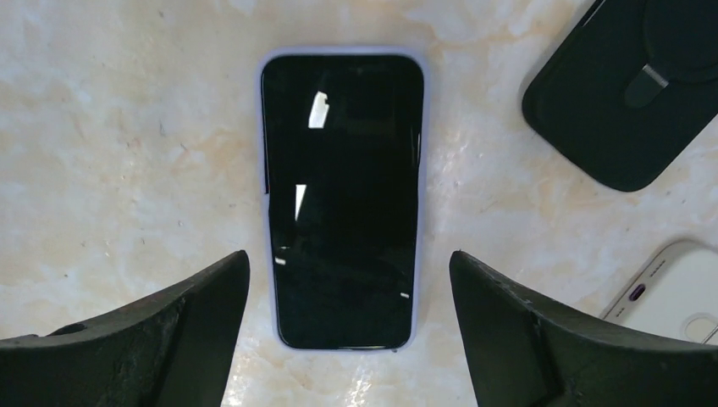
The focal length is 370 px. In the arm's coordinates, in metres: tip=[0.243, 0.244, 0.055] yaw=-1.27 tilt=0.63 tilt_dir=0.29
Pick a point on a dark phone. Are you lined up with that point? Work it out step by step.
Dark phone: pixel (342, 148)
Spot straight below the gripper: (350, 235)
Gap right in the image: about -0.004 m
Gap up in the image: about 0.041 m
Image right, in the arm's axes = (cos(yaw), sin(yaw)) = (cos(-1.27), sin(-1.27)) = (0.296, -0.955)
Image up, in the arm's axes = (-sin(yaw), cos(yaw)) = (0.955, 0.296)
Move = gap right * image right + gap up * image up = -0.004 * (0.296, -0.955) + 0.041 * (0.955, 0.296) = (0.038, 0.016) m
Goal = tip + move = (0.243, 0.244) + (0.038, 0.016) = (0.281, 0.260) m
Length of the move = sqrt(0.038^2 + 0.016^2) = 0.041 m
Lined up (within 0.02 m)? 0.041 >= 0.02, so no
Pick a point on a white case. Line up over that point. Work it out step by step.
White case: pixel (333, 50)
Spot straight below the gripper: (350, 235)
Gap right in the image: about -0.008 m
Gap up in the image: about 0.082 m
Image right, in the arm's axes = (cos(yaw), sin(yaw)) = (cos(-1.27), sin(-1.27)) = (0.296, -0.955)
Image up, in the arm's axes = (-sin(yaw), cos(yaw)) = (0.955, 0.296)
Move = gap right * image right + gap up * image up = -0.008 * (0.296, -0.955) + 0.082 * (0.955, 0.296) = (0.076, 0.032) m
Goal = tip + move = (0.243, 0.244) + (0.076, 0.032) = (0.319, 0.276) m
Length of the move = sqrt(0.076^2 + 0.032^2) = 0.082 m
Lined up already (within 0.02 m)? 0.082 >= 0.02, so no
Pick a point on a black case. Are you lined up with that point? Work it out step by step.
Black case: pixel (619, 103)
Spot straight below the gripper: (350, 235)
Gap right in the image: about 0.119 m
Gap up in the image: about 0.062 m
Image right, in the arm's axes = (cos(yaw), sin(yaw)) = (cos(-1.27), sin(-1.27)) = (0.296, -0.955)
Image up, in the arm's axes = (-sin(yaw), cos(yaw)) = (0.955, 0.296)
Move = gap right * image right + gap up * image up = 0.119 * (0.296, -0.955) + 0.062 * (0.955, 0.296) = (0.094, -0.095) m
Goal = tip + move = (0.243, 0.244) + (0.094, -0.095) = (0.337, 0.149) m
Length of the move = sqrt(0.094^2 + (-0.095)^2) = 0.134 m
Lined up (within 0.02 m)? 0.134 >= 0.02, so no
